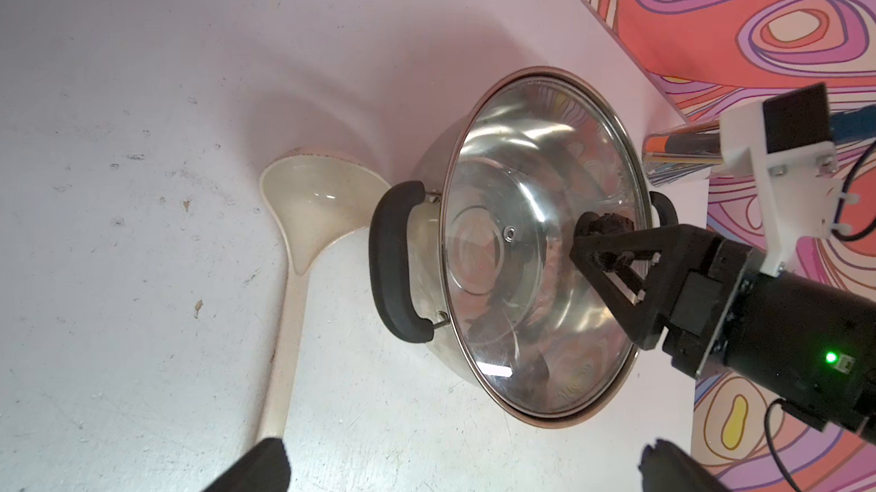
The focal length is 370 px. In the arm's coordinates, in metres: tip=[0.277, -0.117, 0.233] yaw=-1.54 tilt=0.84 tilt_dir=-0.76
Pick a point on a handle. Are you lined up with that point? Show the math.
Handle: pixel (388, 240)
Going straight down, the gripper lands at: (276, 349)
Gap right in the picture ≈ 0.027 m
Gap up in the picture ≈ 0.064 m
Picture right, in the arm's axes = (cos(yaw), sin(yaw)) = (cos(-1.54), sin(-1.54)) = (0.031, -1.000)
Picture up, in the arm's axes = (-sin(yaw), cos(yaw)) = (1.000, 0.031)
Move = gap right × picture right + gap up × picture up = 0.027 × (0.031, -1.000) + 0.064 × (1.000, 0.031) = (0.065, -0.025) m
Goal = tip + move = (0.277, -0.117) + (0.065, -0.025) = (0.342, -0.142) m
Distance to move = √(0.065² + (-0.025)²) = 0.070 m
Lined up (within 0.02 m)? 0.070 ≥ 0.02, so no
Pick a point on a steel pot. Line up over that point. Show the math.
Steel pot: pixel (480, 288)
Going straight down, the gripper lands at: (276, 349)
Gap right in the picture ≈ 0.191 m
Gap up in the picture ≈ 0.038 m
Picture right, in the arm's axes = (cos(yaw), sin(yaw)) = (cos(-1.54), sin(-1.54)) = (0.031, -1.000)
Picture up, in the arm's axes = (-sin(yaw), cos(yaw)) = (1.000, 0.031)
Move = gap right × picture right + gap up × picture up = 0.191 × (0.031, -1.000) + 0.038 × (1.000, 0.031) = (0.044, -0.190) m
Goal = tip + move = (0.277, -0.117) + (0.044, -0.190) = (0.321, -0.307) m
Distance to move = √(0.044² + (-0.190)²) = 0.195 m
Already lined up (within 0.02 m)? 0.195 ≥ 0.02, so no
